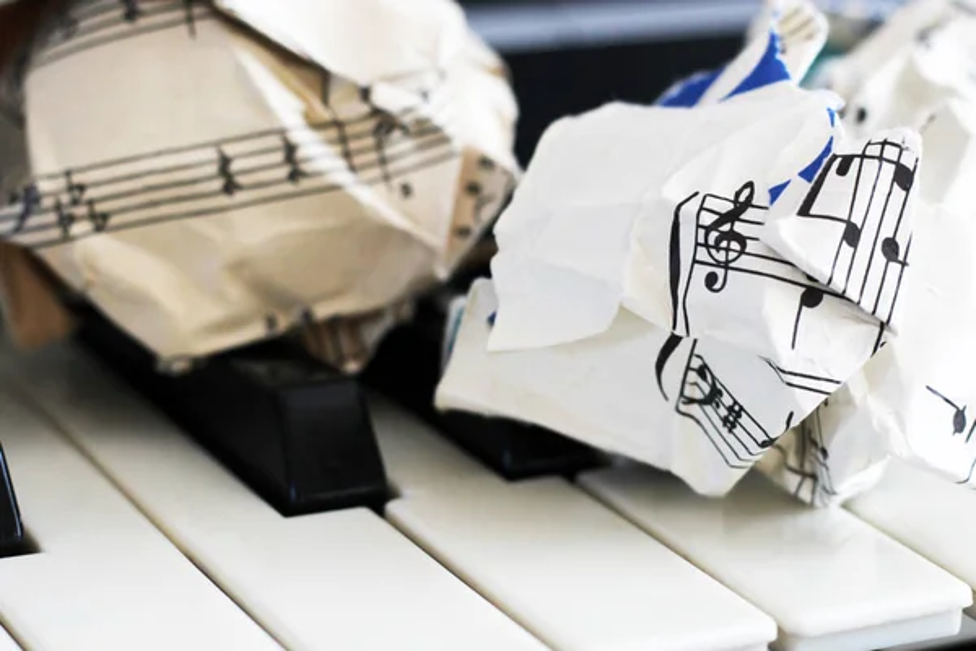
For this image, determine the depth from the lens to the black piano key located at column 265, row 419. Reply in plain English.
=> The black piano key located at column 265, row 419 is at a depth of 0.276 metres.
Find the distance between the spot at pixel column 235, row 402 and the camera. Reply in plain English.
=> The range from the camera to the spot at pixel column 235, row 402 is 0.283 metres.
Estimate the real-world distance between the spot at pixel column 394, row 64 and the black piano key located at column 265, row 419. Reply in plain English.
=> The spot at pixel column 394, row 64 and the black piano key located at column 265, row 419 are 0.045 metres apart.
